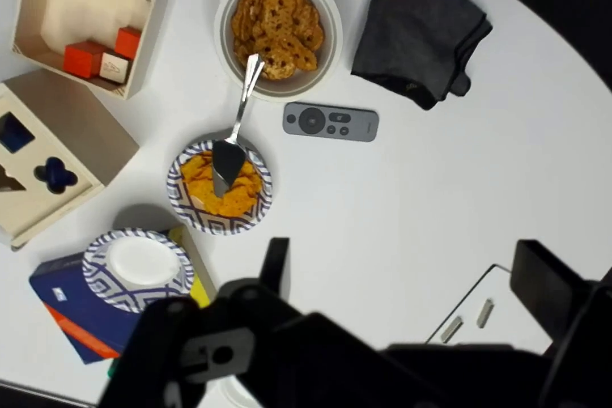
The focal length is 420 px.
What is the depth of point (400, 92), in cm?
58.5
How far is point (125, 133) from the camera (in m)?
0.58
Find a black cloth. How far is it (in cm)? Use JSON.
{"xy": [417, 47], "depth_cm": 55.5}
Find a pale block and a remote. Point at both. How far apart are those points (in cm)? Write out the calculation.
Pale block: at (114, 67), depth ≈ 51.8 cm
Remote: at (331, 122), depth ≈ 60.2 cm
Difference across the image ≈ 27.6 cm
Depth difference = 60.2 − 51.8 = 8.4 cm
Distance = √(difference across the image² + depth difference²) = √(27.6² + 8.4²) = 28.8 cm
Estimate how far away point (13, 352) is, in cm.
73.5
